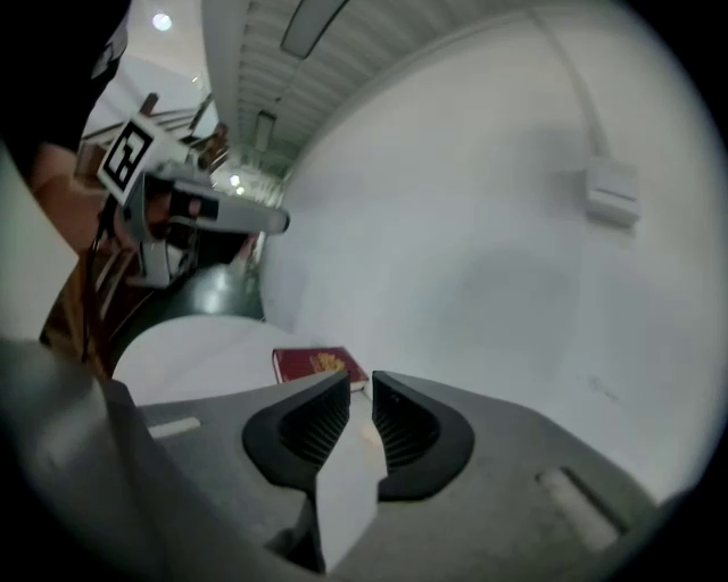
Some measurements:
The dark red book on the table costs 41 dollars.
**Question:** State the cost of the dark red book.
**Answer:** The dark red book costs 41 dollars.

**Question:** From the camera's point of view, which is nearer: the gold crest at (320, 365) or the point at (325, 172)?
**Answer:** the gold crest at (320, 365)

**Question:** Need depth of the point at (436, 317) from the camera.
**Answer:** roughly 31.4 cm

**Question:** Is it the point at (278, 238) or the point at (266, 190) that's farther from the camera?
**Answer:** the point at (266, 190)

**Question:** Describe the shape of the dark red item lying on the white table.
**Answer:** Flat and rectangular

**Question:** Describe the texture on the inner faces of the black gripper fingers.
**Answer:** The inner faces are lined with narrow parallel ridges.

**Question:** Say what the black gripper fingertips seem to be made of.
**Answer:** They seem to be made of rubber or a soft plastic.

